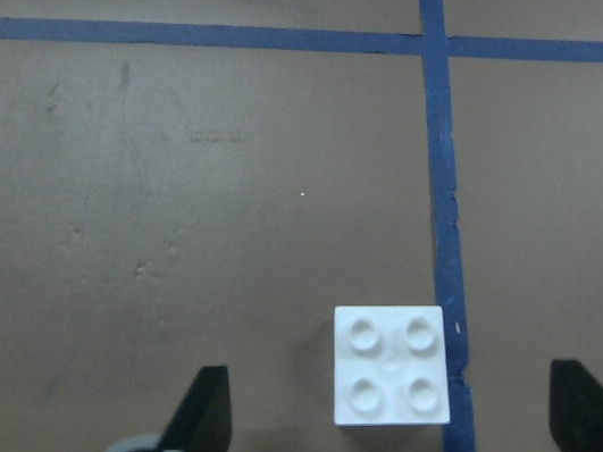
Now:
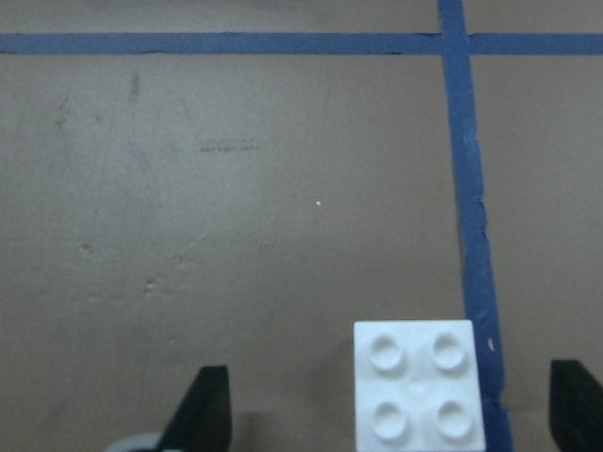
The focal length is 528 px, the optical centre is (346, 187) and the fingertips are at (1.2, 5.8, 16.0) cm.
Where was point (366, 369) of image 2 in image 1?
[345, 349]
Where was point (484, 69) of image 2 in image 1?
[461, 71]
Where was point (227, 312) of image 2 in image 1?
[214, 295]
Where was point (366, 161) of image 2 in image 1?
[348, 156]
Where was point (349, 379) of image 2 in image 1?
[328, 358]
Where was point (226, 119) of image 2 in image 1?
[215, 111]
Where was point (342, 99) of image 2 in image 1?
[326, 95]
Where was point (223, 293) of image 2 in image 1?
[210, 277]
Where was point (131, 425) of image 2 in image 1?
[122, 397]
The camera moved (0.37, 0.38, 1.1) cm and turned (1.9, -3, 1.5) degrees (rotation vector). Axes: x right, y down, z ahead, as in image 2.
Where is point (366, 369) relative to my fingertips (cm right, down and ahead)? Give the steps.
In image 1: (345, 349)
Lens distortion: small
Corrected for the turn = (345, 349) rotated by (-1.9, 3, -1.5) degrees = (377, 368)
Shift in x = 377 - 366 = 11 px
Pixels from centre = 377 - 346 = 31 px
Depth = (focal length × move right - pixels from centre × move ahead) / shift = (528 × 0.37 - 31 × 1.1) / 11 = (195.36 - 34.1) / 11 = 161.26 / 11 = 14.7 cm
Right of the camera = (x - centre x) × depth / focal length = (366 - 346) × 14.7 / 528 = 0.6 cm
Down from the camera = (y - centre y) × depth / focal length = (369 - 187) × 14.7 / 528 = 5.1 cm
From the fingertips = (right, down, depth) - fingertips = (0.6, 5.1, 14.7) - (1.2, 5.8, 16.0) = (-0.6, -0.7, -1.3) cm
Between the fingers? yes
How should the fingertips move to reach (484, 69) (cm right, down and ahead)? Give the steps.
In image 1: (461, 71)
Lens distortion: small
Corrected for the turn = (461, 71) rotated by (-1.9, 3, -1.5) degrees = (487, 85)
Shift in y = 85 - 69 = 16 px
Pixels from centre = 85 - 187 = -102 px
Depth = (focal length × move down - pixels from centre × move ahead) / shift = (528 × 0.38 - (-102) × 1.1) / 16 = (200.64 - (-112.2)) / 16 = 312.84 / 16 = 19.6 cm
Right of the camera = (x - centre x) × depth / focal length = (484 - 346) × 19.6 / 528 = 5.1 cm
Down from the camera = (y - centre y) × depth / focal length = (69 - 187) × 19.6 / 528 = -4.4 cm
From the fingertips = (right, down, depth) - fingertips = (5.1, -4.4, 19.6) - (1.2, 5.8, 16.0) = (3.9, -10.2, 3.6) cm
Between the fingers? no
